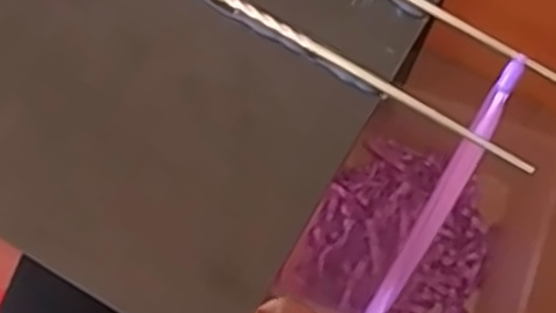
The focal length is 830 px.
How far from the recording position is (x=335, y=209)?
3.801 ft

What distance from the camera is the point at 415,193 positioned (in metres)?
1.138

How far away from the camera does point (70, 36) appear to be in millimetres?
413

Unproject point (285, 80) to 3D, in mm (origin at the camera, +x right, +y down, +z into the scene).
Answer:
(4, -37, 405)

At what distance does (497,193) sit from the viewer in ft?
3.822

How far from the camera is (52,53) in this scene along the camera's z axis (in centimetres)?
41.1

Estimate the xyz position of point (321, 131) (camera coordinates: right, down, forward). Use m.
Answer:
(0.021, -0.012, 0.397)

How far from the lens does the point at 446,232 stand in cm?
111.5

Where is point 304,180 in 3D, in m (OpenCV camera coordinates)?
(0.012, 0.011, 0.392)

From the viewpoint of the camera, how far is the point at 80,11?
41.6 cm

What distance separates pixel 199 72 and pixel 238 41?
0.024 m

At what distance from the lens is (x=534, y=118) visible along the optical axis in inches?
48.48

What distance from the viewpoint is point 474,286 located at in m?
1.133

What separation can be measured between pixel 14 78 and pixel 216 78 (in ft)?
0.322
